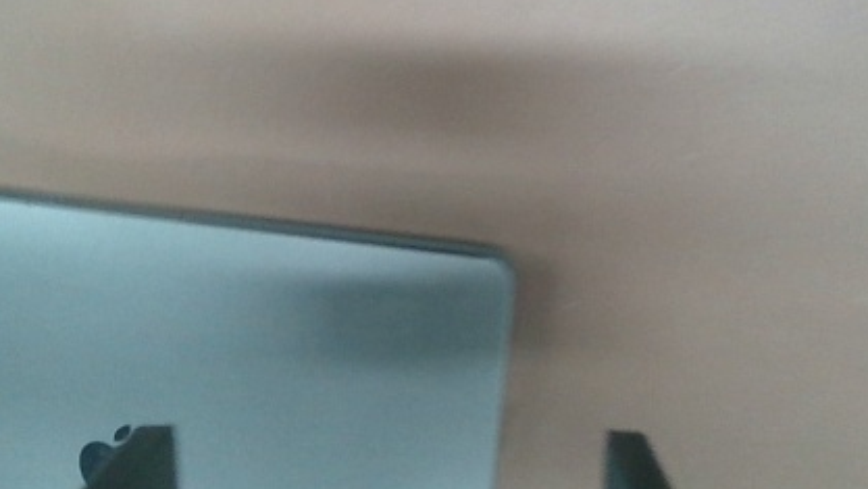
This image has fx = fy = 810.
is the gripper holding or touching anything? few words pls nothing held; contact unclear
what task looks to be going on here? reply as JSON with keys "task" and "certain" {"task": "possibly approaching or handling a closed laptop on a flat surface", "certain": false}
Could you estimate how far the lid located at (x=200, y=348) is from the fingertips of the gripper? 0.174 m.
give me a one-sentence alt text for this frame A blurry wrist-camera view of a closed silver Apple laptop on a plain tan surface, with two dark gripper tips at the bottom edge.
